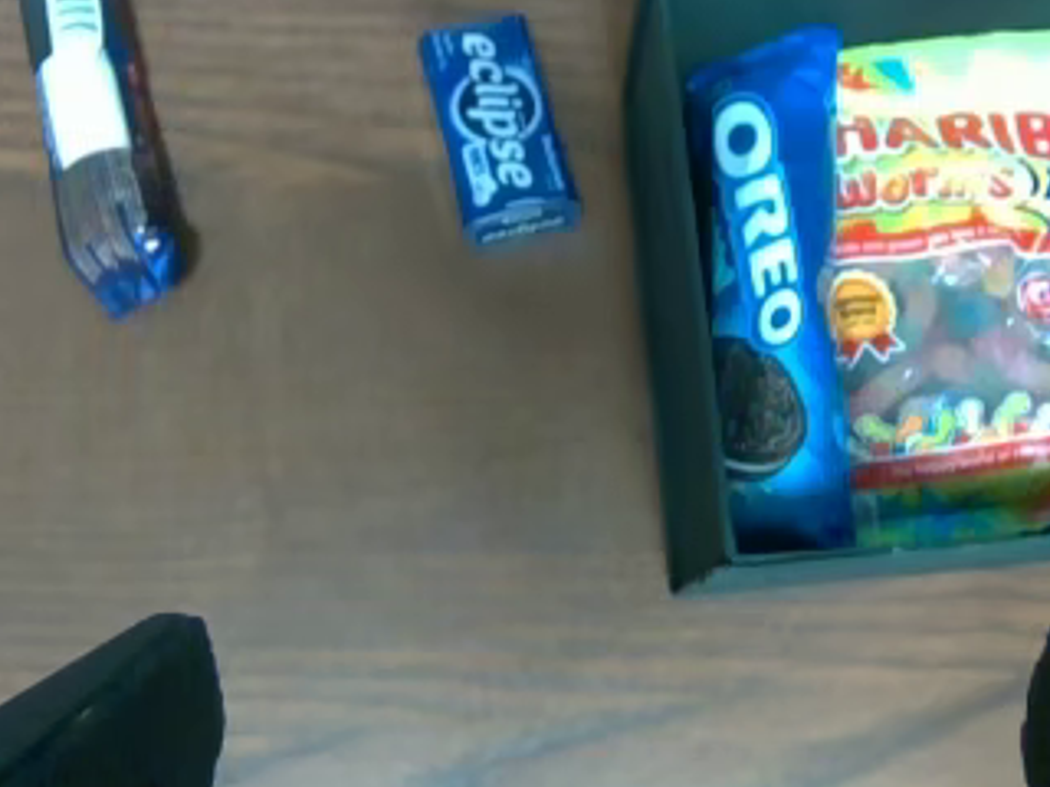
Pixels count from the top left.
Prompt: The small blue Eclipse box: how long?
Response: The maximum extent of the small blue Eclipse box is roughly 0.078 m.

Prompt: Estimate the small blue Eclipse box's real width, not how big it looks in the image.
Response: For the small blue Eclipse box, the width is 0.035 m.

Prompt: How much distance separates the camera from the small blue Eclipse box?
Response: The distance between the lens and the small blue Eclipse box is 0.354 m.

